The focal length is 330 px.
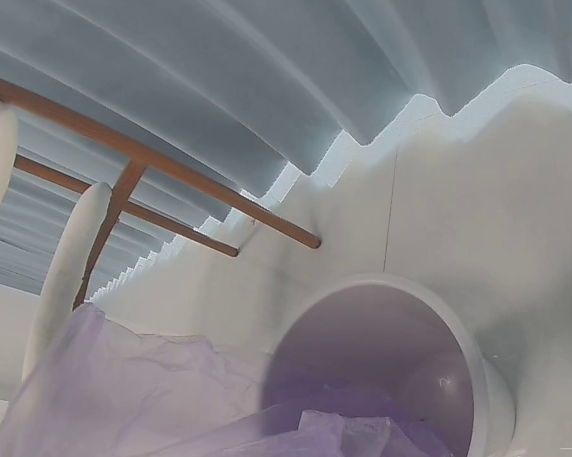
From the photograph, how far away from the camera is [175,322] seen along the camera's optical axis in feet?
3.704

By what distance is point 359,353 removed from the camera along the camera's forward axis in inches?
13.65

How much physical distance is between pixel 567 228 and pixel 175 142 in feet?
2.716

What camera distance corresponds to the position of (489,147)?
1.682 feet

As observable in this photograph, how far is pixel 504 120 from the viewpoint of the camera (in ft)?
1.696

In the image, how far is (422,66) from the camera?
19.78 inches

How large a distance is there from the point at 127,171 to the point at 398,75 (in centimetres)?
51.9

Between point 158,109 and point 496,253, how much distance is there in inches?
29.93

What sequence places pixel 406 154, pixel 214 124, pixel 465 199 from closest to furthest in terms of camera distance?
pixel 465 199, pixel 406 154, pixel 214 124

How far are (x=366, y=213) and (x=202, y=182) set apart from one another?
313 mm

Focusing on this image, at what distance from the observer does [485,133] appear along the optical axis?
536mm

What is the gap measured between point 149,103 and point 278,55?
0.354 meters

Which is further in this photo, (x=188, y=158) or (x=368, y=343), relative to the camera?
(x=188, y=158)

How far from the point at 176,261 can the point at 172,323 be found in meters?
0.274

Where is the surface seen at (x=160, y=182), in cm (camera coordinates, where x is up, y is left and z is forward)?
(14.5, 37.2, 101.4)

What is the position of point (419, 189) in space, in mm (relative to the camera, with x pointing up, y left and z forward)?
(81, -240, 587)

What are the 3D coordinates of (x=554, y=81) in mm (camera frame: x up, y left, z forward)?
(310, -456, 477)

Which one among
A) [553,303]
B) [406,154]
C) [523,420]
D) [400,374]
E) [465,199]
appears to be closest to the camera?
[523,420]

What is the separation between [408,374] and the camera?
40.3cm

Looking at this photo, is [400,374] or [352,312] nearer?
[352,312]

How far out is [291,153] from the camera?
78.8cm

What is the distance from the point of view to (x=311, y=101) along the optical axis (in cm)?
74.2

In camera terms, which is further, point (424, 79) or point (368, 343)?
point (424, 79)
